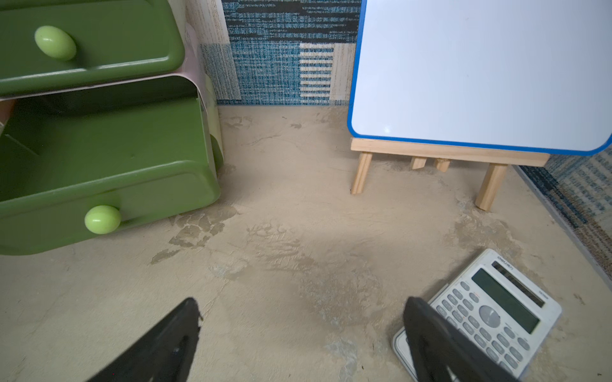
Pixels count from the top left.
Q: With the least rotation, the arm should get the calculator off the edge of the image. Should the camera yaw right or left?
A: left
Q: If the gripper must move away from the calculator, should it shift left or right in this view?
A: left
